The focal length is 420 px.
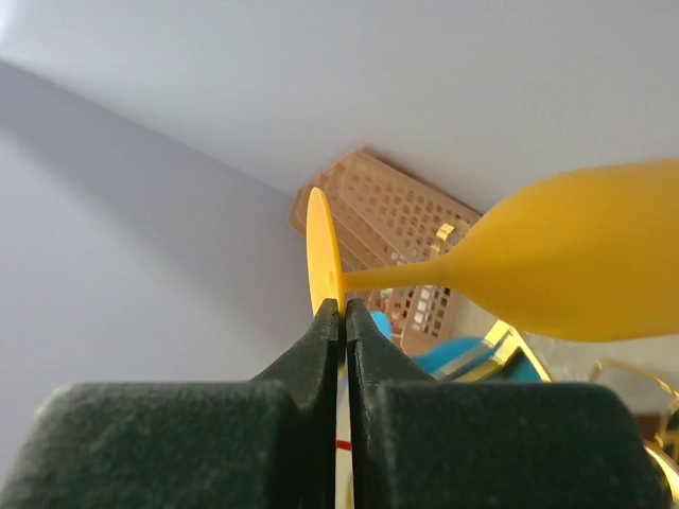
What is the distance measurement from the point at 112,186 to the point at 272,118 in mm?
413

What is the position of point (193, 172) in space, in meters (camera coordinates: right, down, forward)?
(-0.342, -0.196, 0.928)

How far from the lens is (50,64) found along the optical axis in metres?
0.76

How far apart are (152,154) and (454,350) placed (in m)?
0.79

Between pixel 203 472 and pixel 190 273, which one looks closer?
pixel 203 472

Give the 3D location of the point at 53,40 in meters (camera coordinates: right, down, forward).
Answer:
(-0.476, -0.356, 0.668)

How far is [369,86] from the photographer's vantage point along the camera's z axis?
52.3cm

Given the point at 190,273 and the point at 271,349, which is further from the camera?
the point at 271,349

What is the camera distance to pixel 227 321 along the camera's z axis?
0.95 m

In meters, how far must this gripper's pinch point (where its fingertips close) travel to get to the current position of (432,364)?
0.26

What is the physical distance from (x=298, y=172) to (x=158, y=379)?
0.53 m

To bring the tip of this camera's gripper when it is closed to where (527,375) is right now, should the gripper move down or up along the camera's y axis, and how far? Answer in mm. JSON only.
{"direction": "down", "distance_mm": 52}

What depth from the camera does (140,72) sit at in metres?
0.68

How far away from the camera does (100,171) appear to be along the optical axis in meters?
0.85

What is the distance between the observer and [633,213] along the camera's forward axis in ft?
0.50

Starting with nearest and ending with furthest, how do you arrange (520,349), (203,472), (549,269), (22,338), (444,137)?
1. (203,472)
2. (549,269)
3. (520,349)
4. (444,137)
5. (22,338)

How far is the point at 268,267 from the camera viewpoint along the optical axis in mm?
990

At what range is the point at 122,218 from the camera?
0.87 meters

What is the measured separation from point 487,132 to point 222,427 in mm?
561

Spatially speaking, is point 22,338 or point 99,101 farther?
point 99,101

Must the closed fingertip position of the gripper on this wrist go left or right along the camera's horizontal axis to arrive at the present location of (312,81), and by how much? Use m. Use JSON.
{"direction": "left", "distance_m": 0.044}

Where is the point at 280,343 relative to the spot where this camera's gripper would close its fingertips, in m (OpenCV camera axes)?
(-0.156, 0.182, 0.844)

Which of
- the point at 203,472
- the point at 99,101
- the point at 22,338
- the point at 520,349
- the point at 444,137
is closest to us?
the point at 203,472

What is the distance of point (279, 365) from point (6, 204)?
37.83 inches

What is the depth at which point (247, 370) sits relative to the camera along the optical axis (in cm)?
95.9

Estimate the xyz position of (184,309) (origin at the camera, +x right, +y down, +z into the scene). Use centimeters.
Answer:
(-35.6, 10.7, 91.1)

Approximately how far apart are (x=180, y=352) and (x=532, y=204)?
2.906 feet
